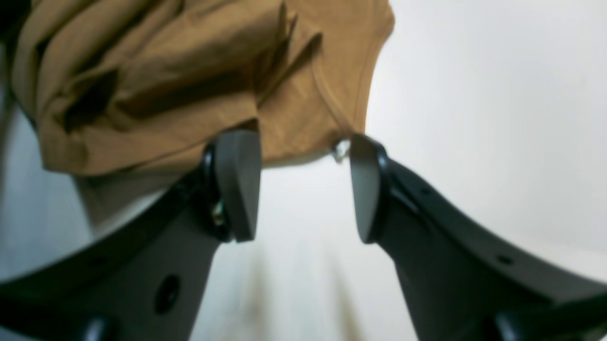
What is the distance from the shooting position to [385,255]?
0.20 m

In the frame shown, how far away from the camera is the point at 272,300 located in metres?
0.19

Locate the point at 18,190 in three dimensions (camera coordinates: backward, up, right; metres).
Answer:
(-0.194, -0.015, -0.218)

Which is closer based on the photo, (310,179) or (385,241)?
(385,241)

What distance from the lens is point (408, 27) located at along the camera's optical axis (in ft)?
0.76

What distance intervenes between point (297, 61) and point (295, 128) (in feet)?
0.20

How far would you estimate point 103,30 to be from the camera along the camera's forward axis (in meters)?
0.16

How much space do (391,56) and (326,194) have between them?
0.440ft

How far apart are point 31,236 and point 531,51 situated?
17.38 inches

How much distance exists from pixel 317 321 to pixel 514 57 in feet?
0.93

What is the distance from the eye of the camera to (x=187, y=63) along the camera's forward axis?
168mm

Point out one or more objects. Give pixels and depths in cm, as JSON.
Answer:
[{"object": "bare table", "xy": [473, 95], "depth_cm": 22.4}]

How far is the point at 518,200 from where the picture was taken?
0.21 m

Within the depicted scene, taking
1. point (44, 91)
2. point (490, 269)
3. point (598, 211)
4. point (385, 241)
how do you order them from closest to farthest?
point (490, 269), point (385, 241), point (44, 91), point (598, 211)

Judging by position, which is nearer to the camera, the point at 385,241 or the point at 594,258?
the point at 385,241

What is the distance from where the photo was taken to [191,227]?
79 mm

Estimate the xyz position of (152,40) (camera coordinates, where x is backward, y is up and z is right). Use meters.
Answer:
(-0.171, 0.087, -0.101)

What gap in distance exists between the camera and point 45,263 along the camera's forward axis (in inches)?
7.35
